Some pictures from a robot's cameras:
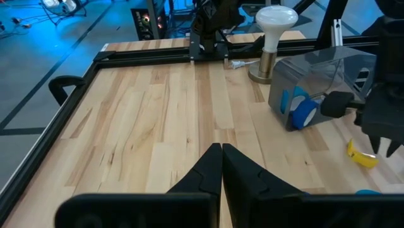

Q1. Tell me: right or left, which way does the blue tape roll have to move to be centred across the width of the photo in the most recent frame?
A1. Left.

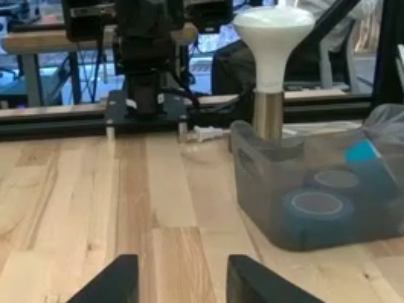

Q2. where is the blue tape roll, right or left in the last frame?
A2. Right.

